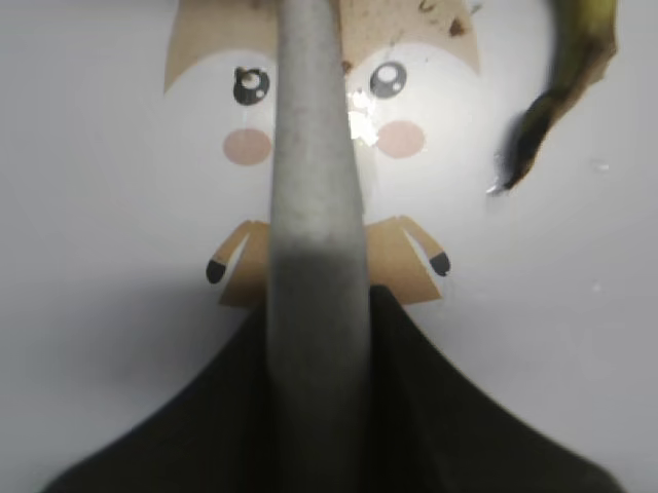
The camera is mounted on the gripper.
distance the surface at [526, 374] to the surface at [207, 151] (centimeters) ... 11
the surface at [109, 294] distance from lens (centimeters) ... 15
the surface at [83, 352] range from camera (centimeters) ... 15
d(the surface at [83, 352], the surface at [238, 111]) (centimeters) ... 8
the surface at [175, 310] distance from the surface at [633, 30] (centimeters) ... 15
